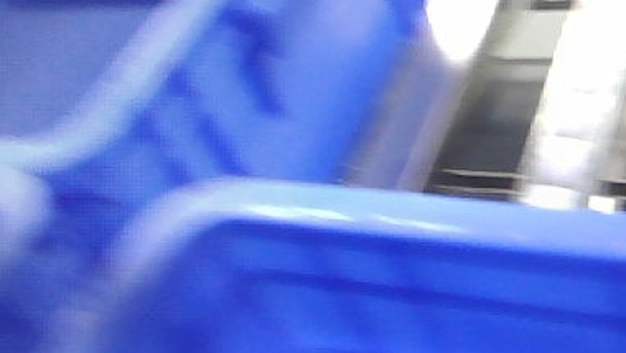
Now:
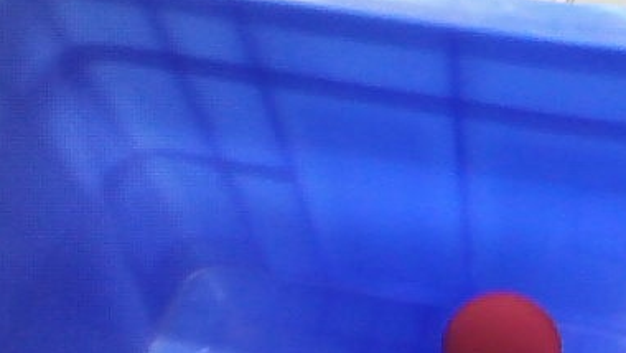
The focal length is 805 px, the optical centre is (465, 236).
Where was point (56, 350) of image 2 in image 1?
out of view
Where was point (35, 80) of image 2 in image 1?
[203, 314]
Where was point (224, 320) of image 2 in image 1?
out of view
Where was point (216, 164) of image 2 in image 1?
out of view
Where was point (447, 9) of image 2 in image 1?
[613, 241]
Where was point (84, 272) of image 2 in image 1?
out of view
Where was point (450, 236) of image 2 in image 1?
out of view
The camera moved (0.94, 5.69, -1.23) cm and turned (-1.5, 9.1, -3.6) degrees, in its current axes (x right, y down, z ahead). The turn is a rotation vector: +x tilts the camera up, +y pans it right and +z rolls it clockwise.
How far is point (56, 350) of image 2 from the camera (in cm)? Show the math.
Match in image 1: out of view, so can't triangulate
Depth by eye: about 27.3 cm
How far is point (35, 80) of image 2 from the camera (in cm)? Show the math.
Match in image 1: (203, 314)
Lens distortion: small
With the camera's turn undone = (203, 314) rotated by (1.5, -9.1, 3.6) degrees = (49, 275)
Disparity in y = 275 - 80 = 195 px
Pixels from centre = 275 - 236 = 39 px
Depth = (focal length * move down - pixels from centre * move ahead) / disparity = (805 * 5.69 - 39 * (-1.23)) / 195 = (4580.45 - (-47.97)) / 195 = 4628.42 / 195 = 23.7 cm
